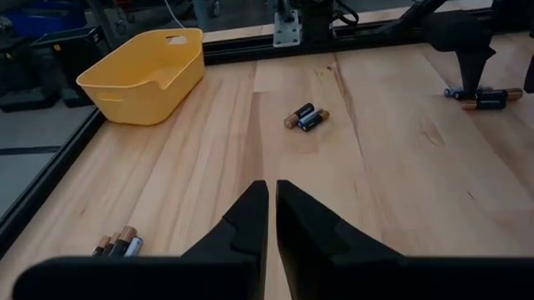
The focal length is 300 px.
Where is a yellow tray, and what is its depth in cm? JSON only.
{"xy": [130, 73], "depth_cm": 54.2}
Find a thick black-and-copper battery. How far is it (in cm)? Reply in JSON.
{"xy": [130, 232], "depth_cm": 29.9}
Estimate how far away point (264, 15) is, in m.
2.97
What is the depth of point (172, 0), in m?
2.86
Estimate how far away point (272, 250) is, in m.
0.27
